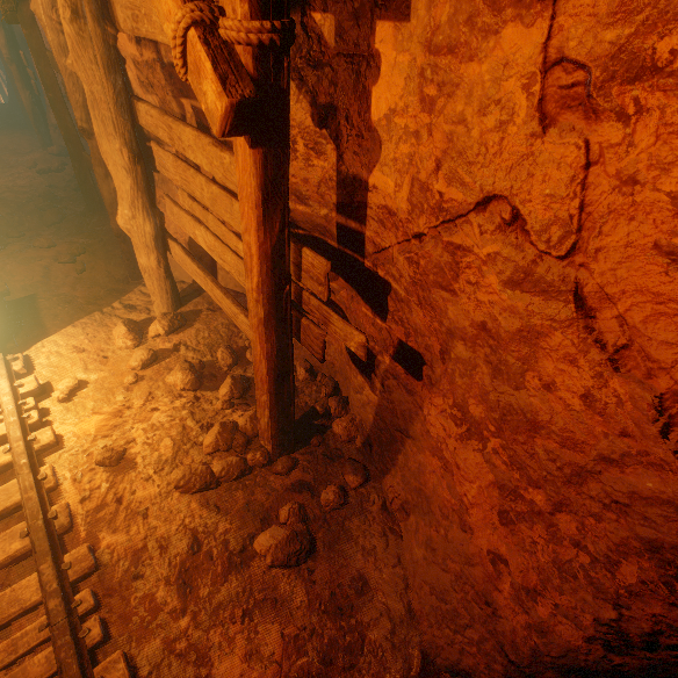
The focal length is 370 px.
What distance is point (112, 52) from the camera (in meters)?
3.04

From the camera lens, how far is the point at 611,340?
1.37 metres

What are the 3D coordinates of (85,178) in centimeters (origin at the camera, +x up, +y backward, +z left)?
(284, -645, 449)

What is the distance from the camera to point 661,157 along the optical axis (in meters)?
1.06

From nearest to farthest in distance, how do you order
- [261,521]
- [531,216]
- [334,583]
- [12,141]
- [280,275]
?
[531,216] < [280,275] < [334,583] < [261,521] < [12,141]

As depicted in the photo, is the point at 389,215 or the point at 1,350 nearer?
the point at 389,215

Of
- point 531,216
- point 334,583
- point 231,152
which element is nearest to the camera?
point 531,216

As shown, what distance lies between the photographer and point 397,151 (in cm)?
188

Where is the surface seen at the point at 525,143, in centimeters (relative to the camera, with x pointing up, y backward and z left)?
(69, -135, -66)

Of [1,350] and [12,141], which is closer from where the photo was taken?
[1,350]

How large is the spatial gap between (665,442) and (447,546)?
1425mm

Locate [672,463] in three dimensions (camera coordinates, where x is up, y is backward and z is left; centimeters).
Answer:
(-42, -129, -112)

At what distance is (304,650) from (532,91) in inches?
125

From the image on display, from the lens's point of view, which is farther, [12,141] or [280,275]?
[12,141]

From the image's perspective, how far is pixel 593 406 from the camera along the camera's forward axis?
4.87 ft

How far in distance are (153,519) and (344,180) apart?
284cm

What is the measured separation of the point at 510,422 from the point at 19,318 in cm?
531

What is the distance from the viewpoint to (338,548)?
2857mm

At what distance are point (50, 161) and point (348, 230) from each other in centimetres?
951

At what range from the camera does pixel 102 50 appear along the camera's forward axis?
9.76 feet

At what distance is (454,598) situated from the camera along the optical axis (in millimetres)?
2187

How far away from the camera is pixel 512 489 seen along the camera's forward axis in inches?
76.6

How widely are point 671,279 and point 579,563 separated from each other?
127cm
